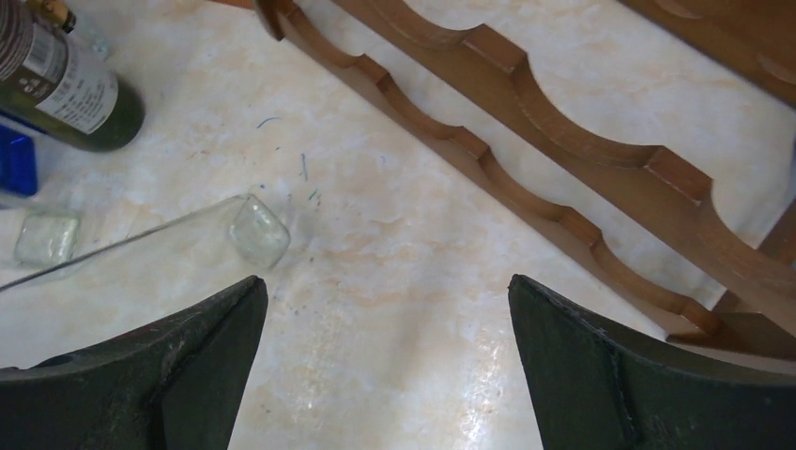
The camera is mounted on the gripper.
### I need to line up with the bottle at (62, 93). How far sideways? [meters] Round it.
0.23 meters left

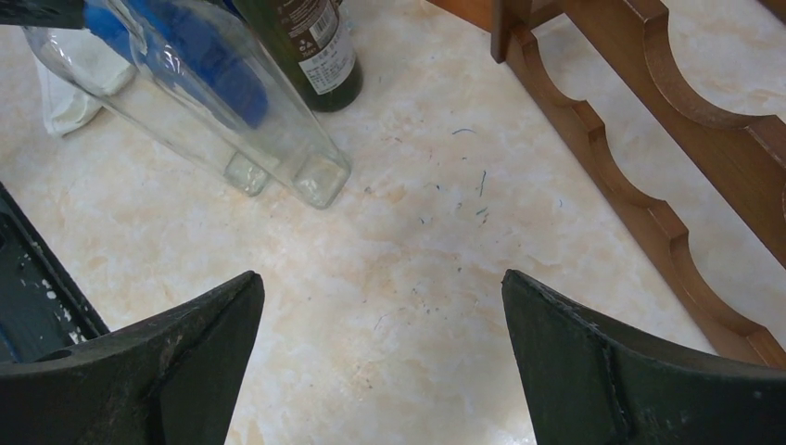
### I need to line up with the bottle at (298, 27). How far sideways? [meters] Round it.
0.07 meters left

